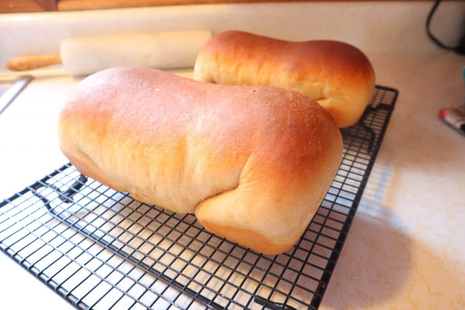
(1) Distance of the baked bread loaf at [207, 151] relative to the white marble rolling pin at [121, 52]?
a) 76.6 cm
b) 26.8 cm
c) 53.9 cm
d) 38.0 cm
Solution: d)
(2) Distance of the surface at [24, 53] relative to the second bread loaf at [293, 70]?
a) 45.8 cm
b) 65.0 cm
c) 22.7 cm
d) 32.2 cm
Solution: a)
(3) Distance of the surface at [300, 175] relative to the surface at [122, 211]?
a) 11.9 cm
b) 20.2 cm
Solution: b)
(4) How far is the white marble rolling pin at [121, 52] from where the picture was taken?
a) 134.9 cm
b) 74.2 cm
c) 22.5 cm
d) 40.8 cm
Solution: b)
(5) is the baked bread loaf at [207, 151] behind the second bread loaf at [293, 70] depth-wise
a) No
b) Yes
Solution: a)
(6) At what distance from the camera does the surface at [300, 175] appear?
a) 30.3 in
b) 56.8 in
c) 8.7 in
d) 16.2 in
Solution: d)
